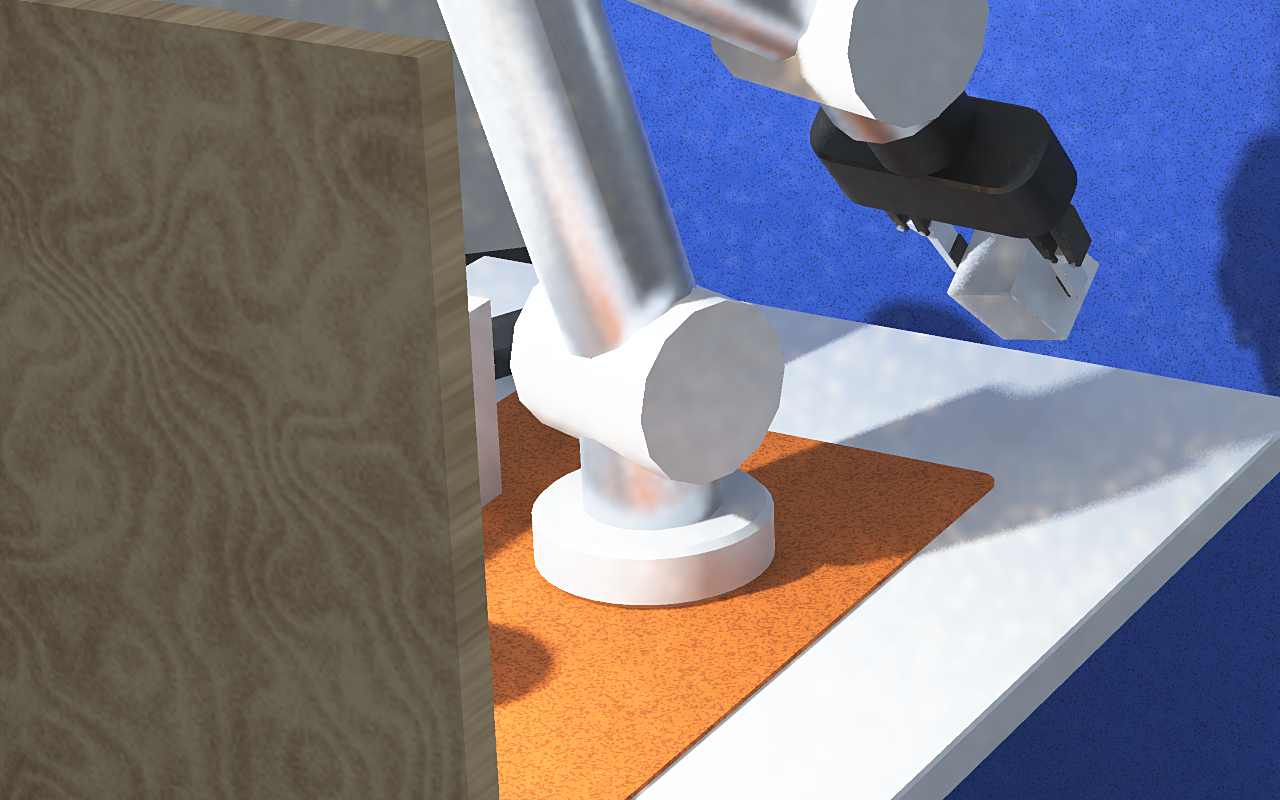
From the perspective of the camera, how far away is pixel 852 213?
2317 mm

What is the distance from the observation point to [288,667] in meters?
1.27

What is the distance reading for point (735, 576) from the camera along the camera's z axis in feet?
5.92

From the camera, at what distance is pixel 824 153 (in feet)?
6.18

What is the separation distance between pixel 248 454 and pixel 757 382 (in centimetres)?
58.4

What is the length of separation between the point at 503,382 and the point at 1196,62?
1.596 feet

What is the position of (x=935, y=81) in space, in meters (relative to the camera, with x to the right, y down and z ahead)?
(0.153, -0.165, 1.741)

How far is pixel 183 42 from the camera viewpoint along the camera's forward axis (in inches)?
46.91

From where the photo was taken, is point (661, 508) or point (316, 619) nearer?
point (316, 619)

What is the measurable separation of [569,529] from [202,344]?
59.3 cm

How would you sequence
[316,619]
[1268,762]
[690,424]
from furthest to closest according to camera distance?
[1268,762]
[690,424]
[316,619]

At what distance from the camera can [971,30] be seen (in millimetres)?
1749

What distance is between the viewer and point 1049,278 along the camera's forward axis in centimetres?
196.9

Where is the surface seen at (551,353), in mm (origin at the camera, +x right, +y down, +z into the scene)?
(-47, -25, 1793)

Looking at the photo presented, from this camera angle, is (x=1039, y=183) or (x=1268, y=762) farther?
(x=1268, y=762)

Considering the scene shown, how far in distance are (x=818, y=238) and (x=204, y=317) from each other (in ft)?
3.76

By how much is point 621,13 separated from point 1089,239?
0.55 meters

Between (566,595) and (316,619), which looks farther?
(566,595)

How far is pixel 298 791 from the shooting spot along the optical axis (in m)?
1.29

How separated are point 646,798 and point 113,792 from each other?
340 mm

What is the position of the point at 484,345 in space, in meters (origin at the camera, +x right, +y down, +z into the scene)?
(-0.088, -0.031, 1.902)

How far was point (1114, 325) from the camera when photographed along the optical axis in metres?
2.24

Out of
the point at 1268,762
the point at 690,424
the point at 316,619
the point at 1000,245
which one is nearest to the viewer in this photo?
the point at 316,619
